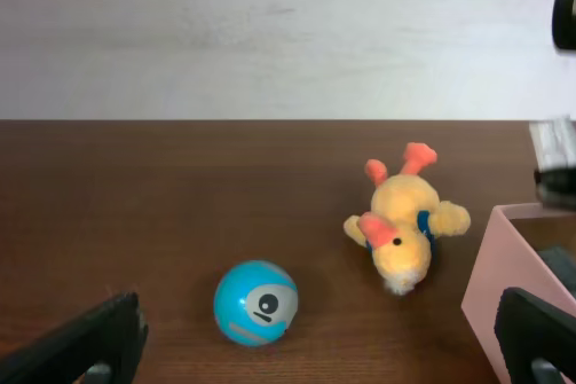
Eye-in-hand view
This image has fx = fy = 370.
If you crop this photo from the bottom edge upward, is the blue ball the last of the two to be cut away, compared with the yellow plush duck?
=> no
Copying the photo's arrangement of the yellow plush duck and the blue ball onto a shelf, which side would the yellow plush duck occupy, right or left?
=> right
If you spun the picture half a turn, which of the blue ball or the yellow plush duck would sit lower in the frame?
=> the yellow plush duck
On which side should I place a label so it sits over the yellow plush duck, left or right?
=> right
